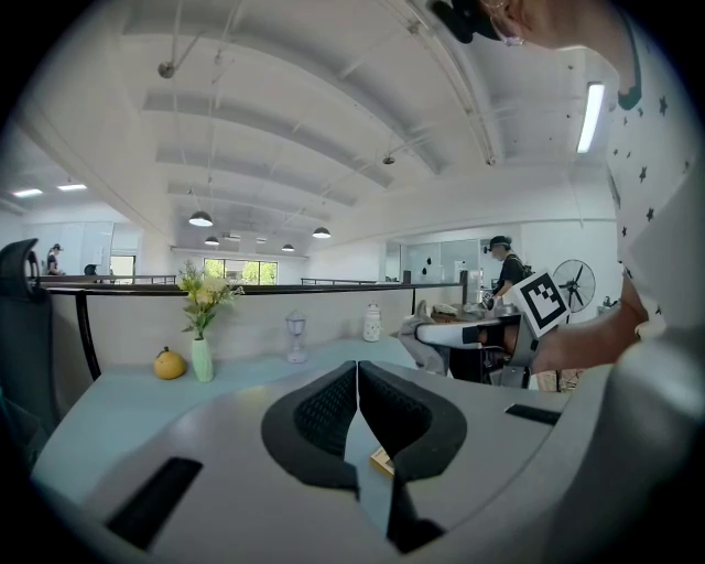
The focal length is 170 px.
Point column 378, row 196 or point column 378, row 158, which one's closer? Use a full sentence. Comparing point column 378, row 158 with point column 378, row 196, the nearer to the camera is point column 378, row 158.
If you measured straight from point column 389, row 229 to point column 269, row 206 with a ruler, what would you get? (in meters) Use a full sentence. The Euclidean distance from point column 389, row 229 to point column 269, row 206 measures 3.61 m.
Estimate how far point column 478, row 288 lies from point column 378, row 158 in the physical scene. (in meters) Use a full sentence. A straight line from point column 378, row 158 to point column 478, row 288 would be 4.12 m long.
